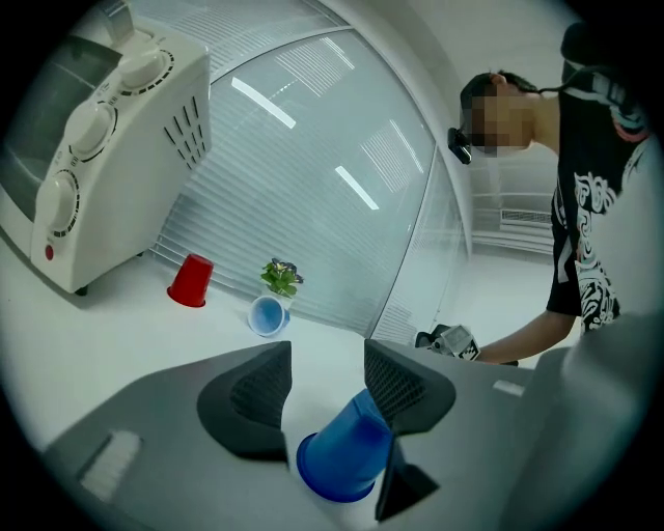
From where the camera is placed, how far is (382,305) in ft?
2.591

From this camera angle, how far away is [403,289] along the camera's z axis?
905mm

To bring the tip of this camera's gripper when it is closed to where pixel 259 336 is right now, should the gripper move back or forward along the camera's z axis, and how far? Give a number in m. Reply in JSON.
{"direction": "forward", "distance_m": 0.146}

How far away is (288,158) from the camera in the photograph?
416 mm

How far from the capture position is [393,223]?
2.460 ft

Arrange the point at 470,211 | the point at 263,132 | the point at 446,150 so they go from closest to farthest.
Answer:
the point at 263,132 < the point at 446,150 < the point at 470,211

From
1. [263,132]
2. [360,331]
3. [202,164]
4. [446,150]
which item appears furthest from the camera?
[446,150]

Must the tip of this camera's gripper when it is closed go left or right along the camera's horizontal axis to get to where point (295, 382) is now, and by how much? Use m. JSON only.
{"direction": "left", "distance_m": 0.061}

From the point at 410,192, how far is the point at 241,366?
3.295 feet

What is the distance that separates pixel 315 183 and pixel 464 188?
7.214 feet

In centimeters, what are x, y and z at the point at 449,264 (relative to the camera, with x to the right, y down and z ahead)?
(128.9, 0.5, 150.3)

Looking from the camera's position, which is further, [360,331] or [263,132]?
[360,331]

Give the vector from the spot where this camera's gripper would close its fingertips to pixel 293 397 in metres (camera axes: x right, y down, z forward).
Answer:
(-0.057, 0.107, 0.042)

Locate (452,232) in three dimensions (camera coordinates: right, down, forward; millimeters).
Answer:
(1319, -352, 1468)

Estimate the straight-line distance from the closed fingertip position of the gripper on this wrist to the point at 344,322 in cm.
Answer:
59.0

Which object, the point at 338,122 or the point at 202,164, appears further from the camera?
the point at 338,122

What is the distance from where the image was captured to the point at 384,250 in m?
0.738

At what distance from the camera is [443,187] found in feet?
3.821

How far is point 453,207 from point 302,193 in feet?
5.763

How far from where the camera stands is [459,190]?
1410 millimetres

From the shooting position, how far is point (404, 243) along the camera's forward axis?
0.829 m

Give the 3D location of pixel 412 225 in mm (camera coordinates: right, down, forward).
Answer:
(468, -232, 857)

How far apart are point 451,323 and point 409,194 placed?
236.6 cm

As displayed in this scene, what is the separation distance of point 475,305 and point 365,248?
258.9 cm

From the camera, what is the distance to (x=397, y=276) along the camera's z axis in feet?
2.670

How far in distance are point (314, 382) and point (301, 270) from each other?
1.159ft
